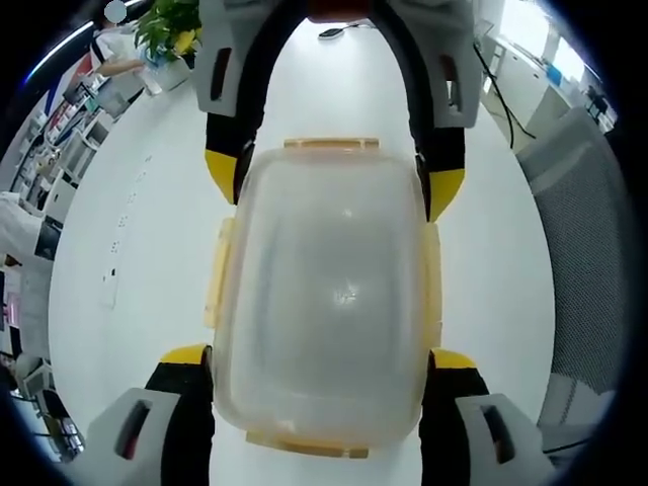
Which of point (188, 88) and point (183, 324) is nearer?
point (183, 324)

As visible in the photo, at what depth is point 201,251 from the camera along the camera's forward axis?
0.19 m

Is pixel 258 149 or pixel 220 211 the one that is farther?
pixel 258 149

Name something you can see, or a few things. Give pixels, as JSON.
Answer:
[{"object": "white table", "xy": [132, 233]}, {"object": "potted plant", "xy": [167, 25]}, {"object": "grey mesh chair", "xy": [587, 233]}, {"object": "clear plastic food container", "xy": [329, 294]}]

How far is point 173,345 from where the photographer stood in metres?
0.17

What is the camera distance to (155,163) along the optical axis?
0.26m

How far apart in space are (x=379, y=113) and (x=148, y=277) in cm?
35.2

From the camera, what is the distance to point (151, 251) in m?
0.20

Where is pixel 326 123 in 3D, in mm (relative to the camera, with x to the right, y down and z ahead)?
(6, -157, 232)

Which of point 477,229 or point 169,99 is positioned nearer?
point 477,229

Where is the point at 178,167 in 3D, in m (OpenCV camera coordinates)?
(-0.206, -0.120, 0.243)

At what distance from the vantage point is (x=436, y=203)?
101mm

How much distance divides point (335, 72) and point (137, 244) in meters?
0.42

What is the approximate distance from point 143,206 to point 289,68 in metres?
0.36

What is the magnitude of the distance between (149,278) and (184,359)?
184 millimetres

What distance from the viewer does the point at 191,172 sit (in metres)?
0.23

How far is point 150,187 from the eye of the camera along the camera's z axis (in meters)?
0.24

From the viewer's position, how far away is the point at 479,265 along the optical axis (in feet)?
0.52
